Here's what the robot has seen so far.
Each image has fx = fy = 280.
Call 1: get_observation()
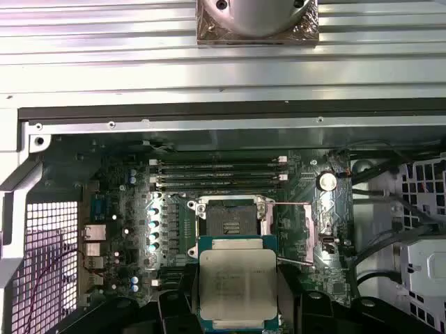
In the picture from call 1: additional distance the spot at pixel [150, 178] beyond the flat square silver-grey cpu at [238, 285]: 16.0 cm.
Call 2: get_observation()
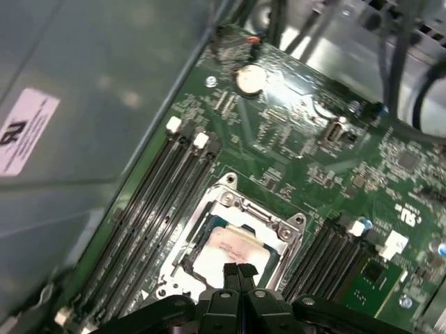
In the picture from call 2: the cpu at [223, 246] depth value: 18.6 cm.
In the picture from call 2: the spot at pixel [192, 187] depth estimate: 19.3 cm.
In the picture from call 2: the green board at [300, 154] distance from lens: 19.3 cm.
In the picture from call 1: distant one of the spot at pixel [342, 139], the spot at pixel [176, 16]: The spot at pixel [176, 16].
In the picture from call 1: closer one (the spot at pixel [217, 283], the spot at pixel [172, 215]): The spot at pixel [217, 283].
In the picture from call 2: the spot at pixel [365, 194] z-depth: 19.2 cm.
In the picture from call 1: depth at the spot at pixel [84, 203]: 30.3 cm.
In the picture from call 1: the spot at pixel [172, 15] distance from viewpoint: 36.7 cm.
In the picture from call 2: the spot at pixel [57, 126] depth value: 10.0 cm.
